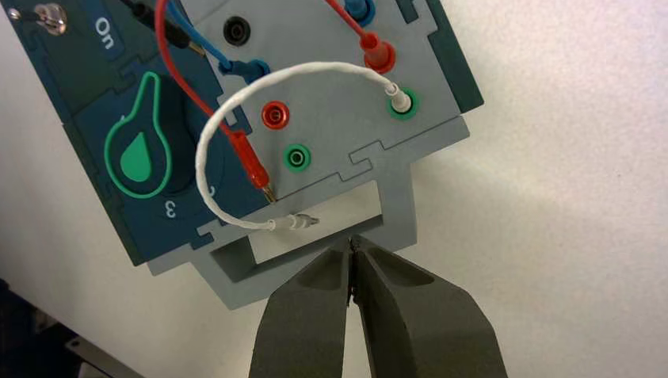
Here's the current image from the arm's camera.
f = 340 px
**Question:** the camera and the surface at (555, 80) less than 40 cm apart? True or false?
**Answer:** true

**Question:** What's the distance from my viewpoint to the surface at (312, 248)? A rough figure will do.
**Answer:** 18 cm

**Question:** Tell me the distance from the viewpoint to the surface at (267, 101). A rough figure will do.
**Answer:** 17 cm

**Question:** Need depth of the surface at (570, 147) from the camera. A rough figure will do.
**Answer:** 21 cm

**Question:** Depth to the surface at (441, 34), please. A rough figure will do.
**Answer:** 15 cm

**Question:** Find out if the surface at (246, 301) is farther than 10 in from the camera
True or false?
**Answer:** false

